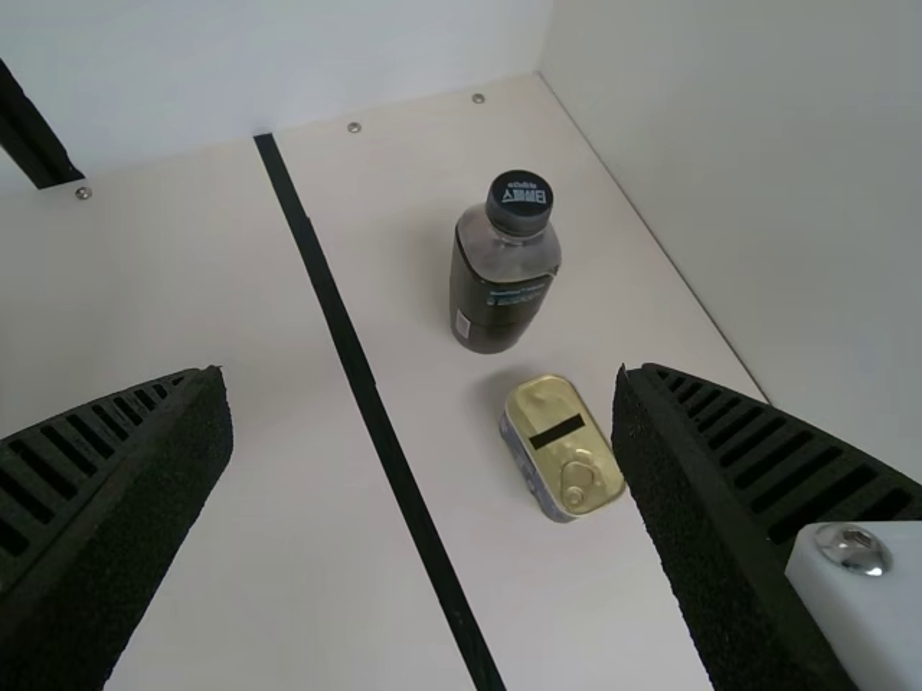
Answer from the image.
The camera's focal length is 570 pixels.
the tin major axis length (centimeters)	10.0
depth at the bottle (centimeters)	36.9
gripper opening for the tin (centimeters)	6.4
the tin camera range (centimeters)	39.8
